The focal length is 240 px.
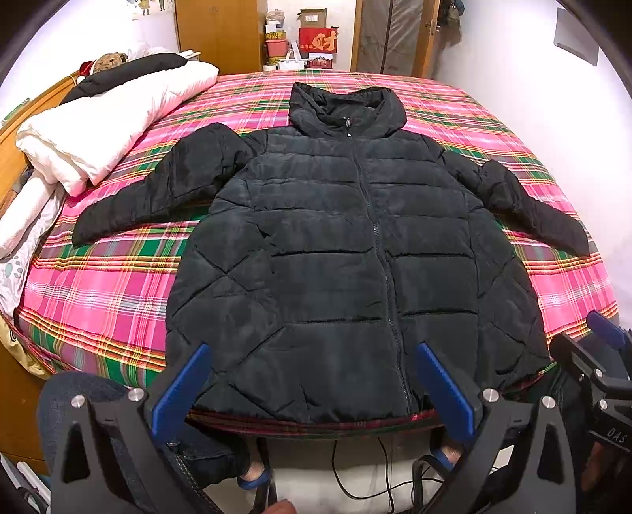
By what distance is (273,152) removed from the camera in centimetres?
40.1

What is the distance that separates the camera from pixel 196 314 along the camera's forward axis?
0.759ft

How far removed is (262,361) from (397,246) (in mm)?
209

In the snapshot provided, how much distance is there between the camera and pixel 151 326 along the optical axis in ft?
0.85

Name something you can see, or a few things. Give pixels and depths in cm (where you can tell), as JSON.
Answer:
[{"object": "folded white quilt", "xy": [106, 122]}, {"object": "wardrobe", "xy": [221, 31]}, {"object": "black quilted puffer jacket", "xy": [348, 253], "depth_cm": 28.5}]

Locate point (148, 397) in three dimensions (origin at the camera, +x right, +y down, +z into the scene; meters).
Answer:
(-0.058, 0.045, 0.063)

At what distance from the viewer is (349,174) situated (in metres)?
0.38

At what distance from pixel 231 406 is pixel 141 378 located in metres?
0.14

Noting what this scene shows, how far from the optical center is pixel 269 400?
0.19m

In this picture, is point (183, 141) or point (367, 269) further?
point (183, 141)

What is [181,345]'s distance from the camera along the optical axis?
0.689 ft

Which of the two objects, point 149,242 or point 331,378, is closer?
point 331,378

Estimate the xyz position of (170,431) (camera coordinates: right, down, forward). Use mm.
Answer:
(-50, 57, 61)

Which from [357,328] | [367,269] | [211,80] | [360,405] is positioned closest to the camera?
[360,405]

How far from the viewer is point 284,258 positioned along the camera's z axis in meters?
0.28

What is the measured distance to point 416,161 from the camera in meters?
0.41

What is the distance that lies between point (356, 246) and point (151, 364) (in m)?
0.29

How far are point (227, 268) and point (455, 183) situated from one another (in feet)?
1.36
